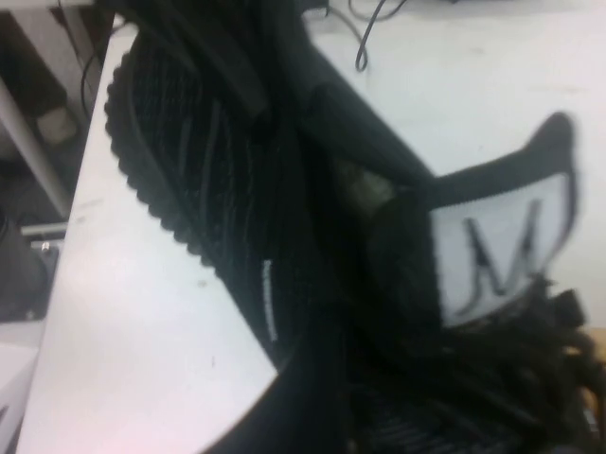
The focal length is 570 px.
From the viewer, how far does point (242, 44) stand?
0.473ft

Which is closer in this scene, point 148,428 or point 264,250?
point 264,250

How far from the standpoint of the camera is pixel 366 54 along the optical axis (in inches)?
28.09

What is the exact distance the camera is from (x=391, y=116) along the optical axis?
646mm

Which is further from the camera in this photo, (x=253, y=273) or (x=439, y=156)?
(x=439, y=156)

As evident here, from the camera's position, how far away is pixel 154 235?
55.2 cm

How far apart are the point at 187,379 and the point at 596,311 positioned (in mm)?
342

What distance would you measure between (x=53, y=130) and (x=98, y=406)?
1.410 m

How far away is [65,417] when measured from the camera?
44.9cm

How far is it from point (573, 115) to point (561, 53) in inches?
4.40

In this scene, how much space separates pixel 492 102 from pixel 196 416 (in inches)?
18.34

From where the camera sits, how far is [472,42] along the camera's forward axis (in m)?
0.719

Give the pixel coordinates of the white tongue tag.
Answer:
(496, 252)

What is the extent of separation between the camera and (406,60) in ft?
2.310

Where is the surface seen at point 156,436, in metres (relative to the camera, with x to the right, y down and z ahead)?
(-0.105, 0.154, 0.436)

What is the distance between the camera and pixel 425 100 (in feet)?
2.160

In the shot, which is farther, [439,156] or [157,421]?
[439,156]

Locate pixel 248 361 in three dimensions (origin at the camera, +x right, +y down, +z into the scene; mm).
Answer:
(-38, 106, 468)
